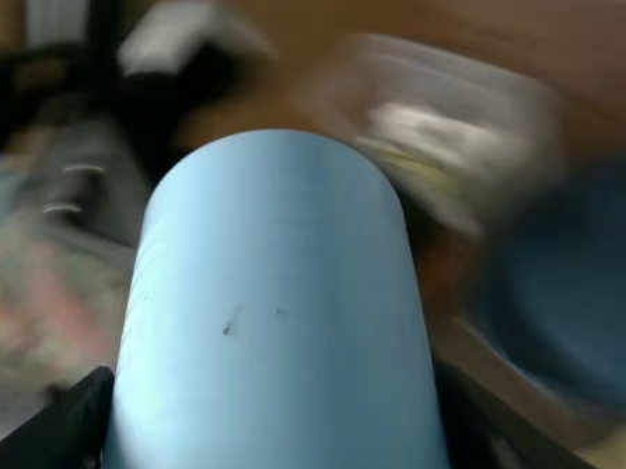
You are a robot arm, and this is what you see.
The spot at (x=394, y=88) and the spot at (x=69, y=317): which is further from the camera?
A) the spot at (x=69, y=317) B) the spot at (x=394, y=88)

A

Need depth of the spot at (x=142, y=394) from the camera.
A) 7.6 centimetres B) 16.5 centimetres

A

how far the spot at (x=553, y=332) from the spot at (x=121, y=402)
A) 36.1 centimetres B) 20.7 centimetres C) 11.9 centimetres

A

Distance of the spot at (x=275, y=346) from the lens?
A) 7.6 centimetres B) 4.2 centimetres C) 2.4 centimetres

A

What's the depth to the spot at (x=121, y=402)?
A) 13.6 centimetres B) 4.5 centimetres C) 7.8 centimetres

C

